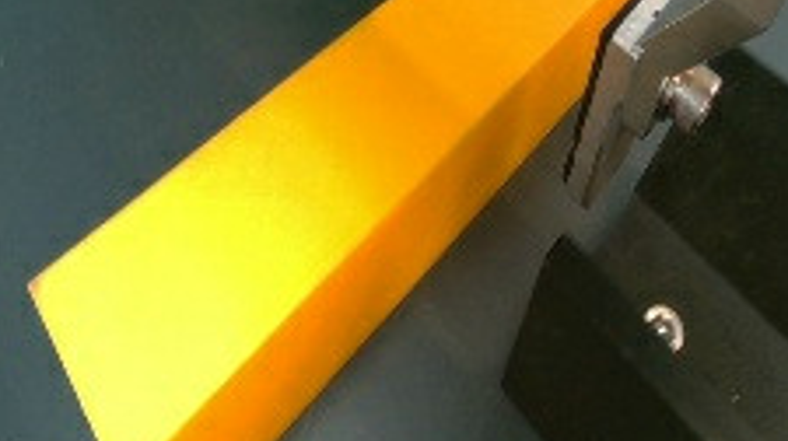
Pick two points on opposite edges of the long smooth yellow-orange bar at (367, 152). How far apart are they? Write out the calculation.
Physical span ≈ 5.3 cm
Opposite edges: (288, 82), (458, 233)
Apparent span = √((458 - 288)² + (233 - 82)²) = 227 px
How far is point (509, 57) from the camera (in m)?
0.14
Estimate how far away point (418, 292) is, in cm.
14.6
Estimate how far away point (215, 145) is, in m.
0.12
